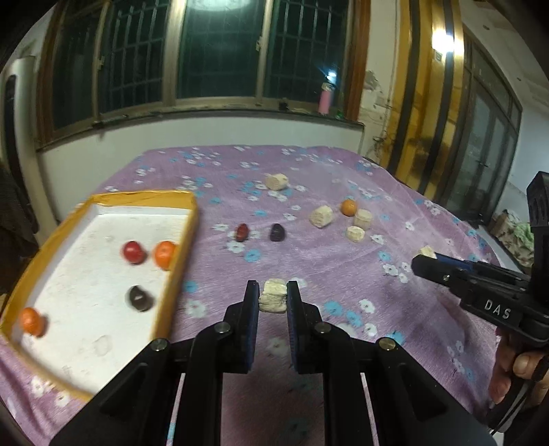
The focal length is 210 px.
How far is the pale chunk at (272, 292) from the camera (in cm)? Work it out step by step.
Physical size ~ 2.1 cm
Edge pixels: (272, 313), (273, 278)
Size in the image = sqrt((273 - 272)**2 + (313 - 278)**2) = 35 px
Depth = focal length * physical size / size in the image = 210 * 2.1 / 35 = 12.6 cm
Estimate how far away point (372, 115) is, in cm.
124.3
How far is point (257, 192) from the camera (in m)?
0.410
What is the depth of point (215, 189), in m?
0.411
